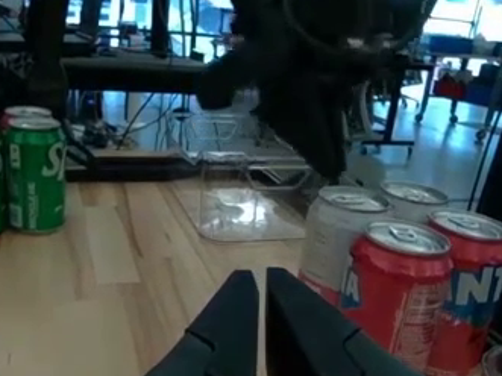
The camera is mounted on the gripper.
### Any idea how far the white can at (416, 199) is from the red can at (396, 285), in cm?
Looks like 11.8 cm.

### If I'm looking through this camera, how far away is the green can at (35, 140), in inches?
Roughly 20.2 in.

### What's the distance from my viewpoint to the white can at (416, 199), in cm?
39.7 cm from the camera.

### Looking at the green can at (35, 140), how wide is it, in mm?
Probably around 58 mm.

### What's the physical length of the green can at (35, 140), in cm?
Roughly 12.6 cm at its longest.

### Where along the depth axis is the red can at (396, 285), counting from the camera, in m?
Estimated at 0.306 m.

